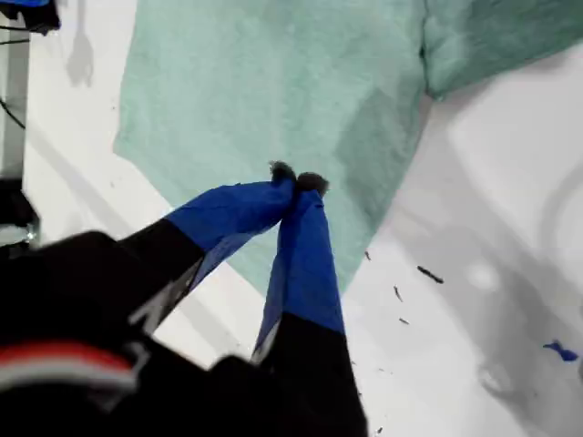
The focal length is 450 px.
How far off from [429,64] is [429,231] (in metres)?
0.084

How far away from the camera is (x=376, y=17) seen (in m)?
0.225

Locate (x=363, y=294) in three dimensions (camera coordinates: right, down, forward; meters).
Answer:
(0.046, 0.046, 0.271)

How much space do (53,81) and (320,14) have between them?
0.327 metres

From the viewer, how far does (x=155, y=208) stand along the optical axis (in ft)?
1.292

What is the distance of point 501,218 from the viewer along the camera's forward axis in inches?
8.50

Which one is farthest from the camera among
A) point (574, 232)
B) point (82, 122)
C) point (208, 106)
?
point (82, 122)

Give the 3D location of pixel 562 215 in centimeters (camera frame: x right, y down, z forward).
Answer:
(12.2, -0.1, 20.1)

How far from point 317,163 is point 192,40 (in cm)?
12.4

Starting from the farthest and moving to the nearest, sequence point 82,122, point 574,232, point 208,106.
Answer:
1. point 82,122
2. point 208,106
3. point 574,232

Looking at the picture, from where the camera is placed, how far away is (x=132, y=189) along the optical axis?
407mm

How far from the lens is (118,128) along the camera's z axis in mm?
392

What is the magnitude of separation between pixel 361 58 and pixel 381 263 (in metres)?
0.114

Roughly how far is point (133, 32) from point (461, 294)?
29.3 centimetres

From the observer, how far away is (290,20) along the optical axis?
25.4 cm

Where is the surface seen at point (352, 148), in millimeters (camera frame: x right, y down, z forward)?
(36, -40, 253)

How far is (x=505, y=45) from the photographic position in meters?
0.194

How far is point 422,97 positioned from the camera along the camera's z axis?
0.223 metres

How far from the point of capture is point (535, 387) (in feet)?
0.743

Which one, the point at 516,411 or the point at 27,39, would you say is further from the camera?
the point at 27,39

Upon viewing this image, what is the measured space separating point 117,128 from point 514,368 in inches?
13.69

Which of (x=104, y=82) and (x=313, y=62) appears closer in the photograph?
(x=313, y=62)

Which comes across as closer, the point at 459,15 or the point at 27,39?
the point at 459,15
